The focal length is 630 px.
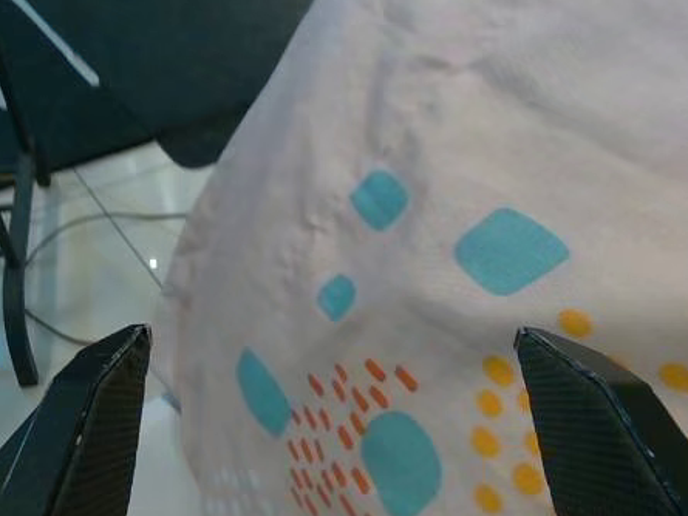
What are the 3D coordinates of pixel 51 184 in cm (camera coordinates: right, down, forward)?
(-56.4, -14.2, 117.1)

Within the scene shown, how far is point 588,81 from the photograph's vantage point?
0.17m

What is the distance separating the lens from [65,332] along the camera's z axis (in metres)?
0.91

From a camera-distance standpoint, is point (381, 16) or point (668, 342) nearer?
point (668, 342)

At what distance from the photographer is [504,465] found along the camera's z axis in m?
0.17

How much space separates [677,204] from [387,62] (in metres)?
0.11

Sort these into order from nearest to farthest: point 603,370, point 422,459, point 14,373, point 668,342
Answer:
point 603,370 → point 668,342 → point 422,459 → point 14,373

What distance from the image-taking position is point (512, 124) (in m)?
0.19

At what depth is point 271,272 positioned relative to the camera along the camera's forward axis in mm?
265

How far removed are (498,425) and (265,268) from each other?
127 mm

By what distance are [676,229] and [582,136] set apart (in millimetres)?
34

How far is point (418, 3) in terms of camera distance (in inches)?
8.77

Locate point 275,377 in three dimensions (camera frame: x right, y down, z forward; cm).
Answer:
(-2.9, 4.9, 26.0)

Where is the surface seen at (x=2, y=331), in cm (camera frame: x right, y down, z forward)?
(-51.4, 11.0, 90.5)

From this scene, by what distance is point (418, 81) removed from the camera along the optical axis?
214 mm

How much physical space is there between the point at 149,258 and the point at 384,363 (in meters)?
0.90

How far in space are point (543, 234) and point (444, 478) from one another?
0.08 metres

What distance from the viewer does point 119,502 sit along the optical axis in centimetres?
8.6

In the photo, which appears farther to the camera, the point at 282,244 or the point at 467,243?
the point at 282,244

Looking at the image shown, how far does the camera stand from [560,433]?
102 mm

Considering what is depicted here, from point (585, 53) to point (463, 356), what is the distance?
3.47 inches

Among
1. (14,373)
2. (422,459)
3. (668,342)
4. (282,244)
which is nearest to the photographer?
(668,342)

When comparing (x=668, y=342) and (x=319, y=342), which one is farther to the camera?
(x=319, y=342)
